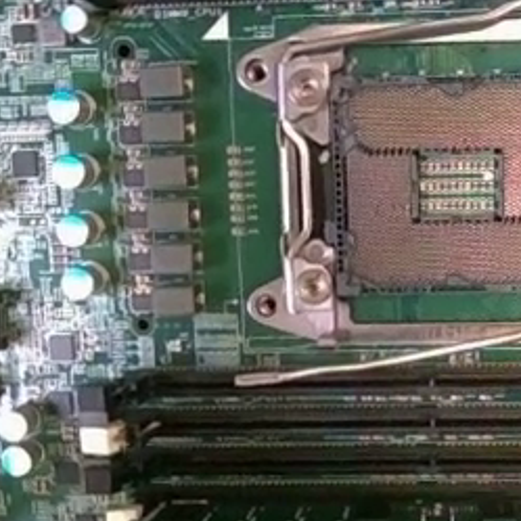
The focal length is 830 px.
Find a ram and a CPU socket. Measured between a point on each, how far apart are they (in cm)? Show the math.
Ram: at (409, 511), depth ≈ 19.8 cm
CPU socket: at (452, 185), depth ≈ 19.5 cm
Gap across the image ≈ 7.8 cm
Depth gap = 19.8 − 19.5 = 0.3 cm
Straight-line distance = √(gap across the image² + depth gap²) = √(7.8² + 0.3²) = 7.8 cm
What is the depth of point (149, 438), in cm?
20.6
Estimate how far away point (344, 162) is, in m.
0.194
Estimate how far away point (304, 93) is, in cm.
18.9
